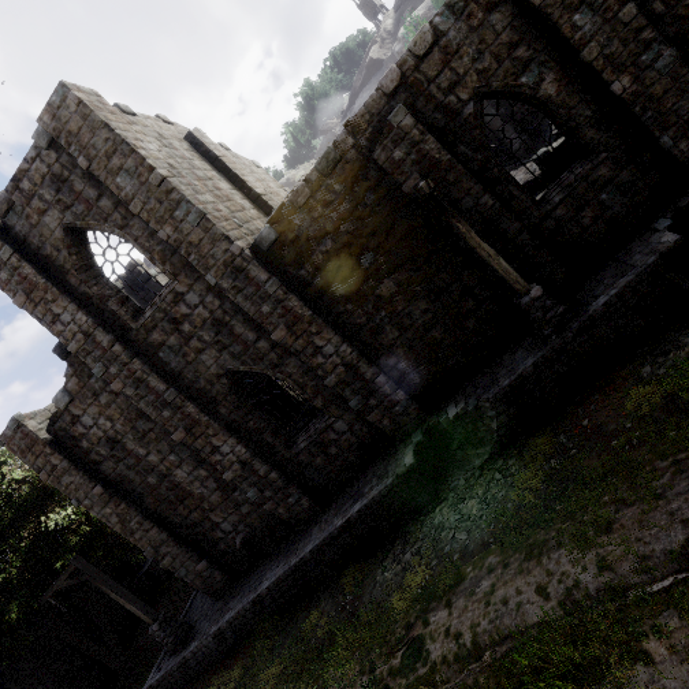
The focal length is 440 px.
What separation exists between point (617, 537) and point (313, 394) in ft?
27.2

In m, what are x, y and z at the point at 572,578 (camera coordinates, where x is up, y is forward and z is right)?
(-3.70, 7.01, 3.62)

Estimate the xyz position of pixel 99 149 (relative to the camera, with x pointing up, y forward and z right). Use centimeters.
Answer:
(502, 1125, -627)

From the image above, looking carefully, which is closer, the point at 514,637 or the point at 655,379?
the point at 514,637

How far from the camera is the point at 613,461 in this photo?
25.6 feet

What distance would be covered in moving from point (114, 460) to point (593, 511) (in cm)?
1405

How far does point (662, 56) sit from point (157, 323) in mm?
14143

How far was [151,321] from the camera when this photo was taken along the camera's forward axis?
513 inches

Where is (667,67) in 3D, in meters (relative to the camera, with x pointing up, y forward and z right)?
(6.00, 8.77, 6.99)

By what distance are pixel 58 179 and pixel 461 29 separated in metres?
11.0

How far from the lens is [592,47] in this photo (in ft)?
29.0

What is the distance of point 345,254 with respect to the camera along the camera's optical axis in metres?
11.6

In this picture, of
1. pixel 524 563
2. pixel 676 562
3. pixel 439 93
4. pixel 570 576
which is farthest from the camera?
pixel 439 93

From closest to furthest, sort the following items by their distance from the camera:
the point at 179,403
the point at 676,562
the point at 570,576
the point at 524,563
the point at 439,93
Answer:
the point at 676,562 → the point at 570,576 → the point at 524,563 → the point at 439,93 → the point at 179,403

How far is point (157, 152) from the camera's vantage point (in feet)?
39.4

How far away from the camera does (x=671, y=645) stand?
17.6ft

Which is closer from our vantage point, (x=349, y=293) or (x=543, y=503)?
(x=543, y=503)

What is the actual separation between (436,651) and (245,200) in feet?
46.2

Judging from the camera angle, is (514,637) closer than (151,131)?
Yes

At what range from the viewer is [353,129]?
10.5 metres

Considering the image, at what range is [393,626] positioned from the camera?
31.1 feet

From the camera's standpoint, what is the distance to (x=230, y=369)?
13242 millimetres

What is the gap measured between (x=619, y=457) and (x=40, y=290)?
589 inches
